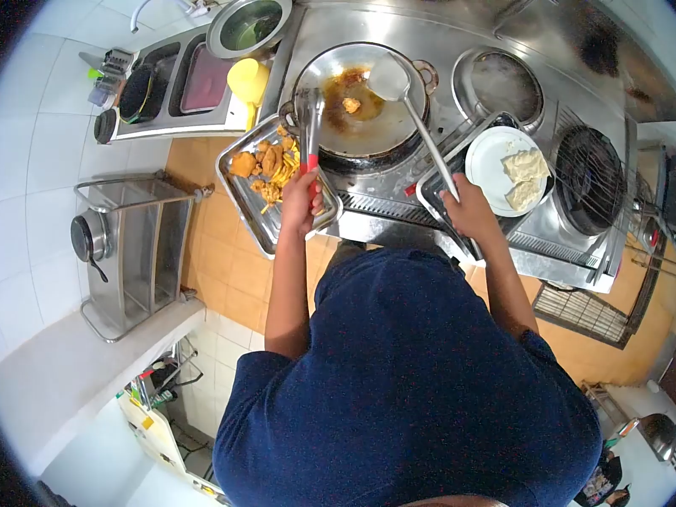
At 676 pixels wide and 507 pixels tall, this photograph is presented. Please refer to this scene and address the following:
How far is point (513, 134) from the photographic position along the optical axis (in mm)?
476

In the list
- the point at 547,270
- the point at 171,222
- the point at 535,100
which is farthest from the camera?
the point at 171,222

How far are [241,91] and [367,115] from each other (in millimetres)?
390

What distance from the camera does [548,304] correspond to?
139.9 centimetres

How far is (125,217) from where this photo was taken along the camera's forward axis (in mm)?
889

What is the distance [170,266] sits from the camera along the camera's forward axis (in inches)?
57.11

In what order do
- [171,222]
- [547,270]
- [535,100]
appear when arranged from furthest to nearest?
[171,222] > [547,270] > [535,100]

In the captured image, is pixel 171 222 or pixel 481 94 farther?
pixel 171 222

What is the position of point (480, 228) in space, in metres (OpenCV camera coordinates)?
(0.234, -0.042, 0.381)

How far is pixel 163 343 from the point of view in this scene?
4.439ft

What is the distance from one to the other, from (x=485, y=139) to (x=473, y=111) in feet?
0.44

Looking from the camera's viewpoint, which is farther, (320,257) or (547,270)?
(320,257)

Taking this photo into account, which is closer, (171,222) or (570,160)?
(570,160)

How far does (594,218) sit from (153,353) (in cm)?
232.8

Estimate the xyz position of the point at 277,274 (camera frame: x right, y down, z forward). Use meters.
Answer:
(-0.112, 0.039, 0.470)

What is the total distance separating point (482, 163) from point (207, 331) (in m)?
2.10

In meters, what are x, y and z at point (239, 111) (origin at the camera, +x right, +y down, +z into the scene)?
(-0.330, -0.458, 0.713)

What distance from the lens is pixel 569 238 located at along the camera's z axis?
618 mm

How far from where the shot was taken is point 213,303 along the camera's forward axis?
190.4cm

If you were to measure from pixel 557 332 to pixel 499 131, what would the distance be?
79.20 inches

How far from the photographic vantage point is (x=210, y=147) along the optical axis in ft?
4.79

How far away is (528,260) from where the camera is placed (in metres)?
0.62

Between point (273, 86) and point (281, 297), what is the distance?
59.6 centimetres
